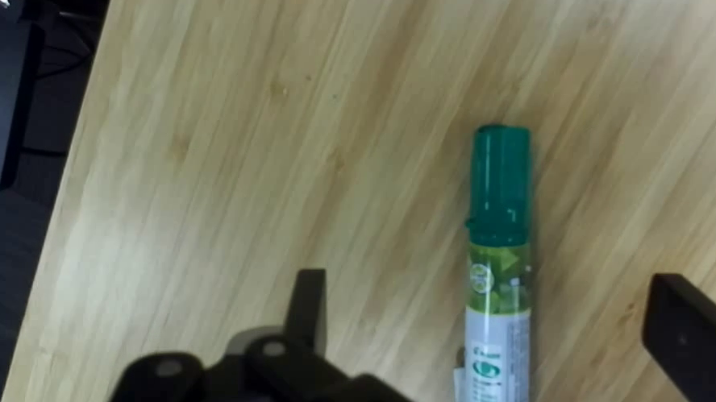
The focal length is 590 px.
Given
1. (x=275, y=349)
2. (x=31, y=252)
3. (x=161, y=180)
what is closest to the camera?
(x=275, y=349)

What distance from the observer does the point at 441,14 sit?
0.593ft

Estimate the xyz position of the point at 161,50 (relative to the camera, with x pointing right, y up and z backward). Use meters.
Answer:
(-0.066, 0.051, -0.204)

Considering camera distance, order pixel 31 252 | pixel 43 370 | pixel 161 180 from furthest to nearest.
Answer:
pixel 31 252, pixel 43 370, pixel 161 180

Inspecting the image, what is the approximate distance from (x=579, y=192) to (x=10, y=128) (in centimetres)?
38.1

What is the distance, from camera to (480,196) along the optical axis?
0.569 ft

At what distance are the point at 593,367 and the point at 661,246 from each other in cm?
4.6

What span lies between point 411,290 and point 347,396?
11.1 cm

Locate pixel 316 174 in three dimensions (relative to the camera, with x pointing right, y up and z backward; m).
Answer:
(-0.014, 0.009, -0.200)

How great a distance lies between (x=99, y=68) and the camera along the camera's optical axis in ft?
0.69

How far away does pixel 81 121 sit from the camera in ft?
0.71

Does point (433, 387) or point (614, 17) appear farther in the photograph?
point (433, 387)

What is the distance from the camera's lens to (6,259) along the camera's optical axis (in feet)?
4.33

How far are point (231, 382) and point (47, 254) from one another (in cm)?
15.5

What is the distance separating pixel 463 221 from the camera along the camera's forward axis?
193 mm

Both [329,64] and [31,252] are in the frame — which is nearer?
[329,64]

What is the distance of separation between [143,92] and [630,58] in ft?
0.52

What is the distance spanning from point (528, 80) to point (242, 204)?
4.09 inches

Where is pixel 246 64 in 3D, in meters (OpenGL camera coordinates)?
(-0.037, 0.045, -0.198)

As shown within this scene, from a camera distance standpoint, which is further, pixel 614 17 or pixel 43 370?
pixel 43 370

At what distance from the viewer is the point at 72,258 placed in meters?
0.23

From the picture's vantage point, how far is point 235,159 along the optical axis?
20.6 centimetres

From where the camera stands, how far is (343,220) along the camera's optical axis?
0.20m
